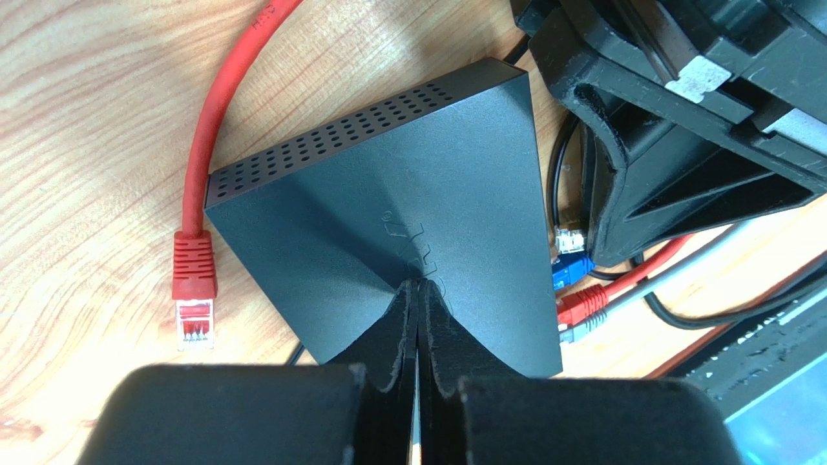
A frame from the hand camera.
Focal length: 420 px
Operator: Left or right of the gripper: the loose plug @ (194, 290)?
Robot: My answer: left.
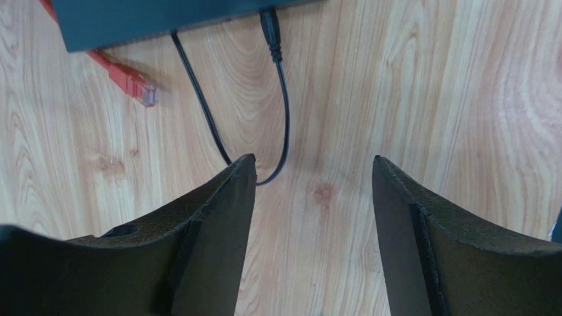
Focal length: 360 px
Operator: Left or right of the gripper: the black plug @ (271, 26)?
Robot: My answer: left.
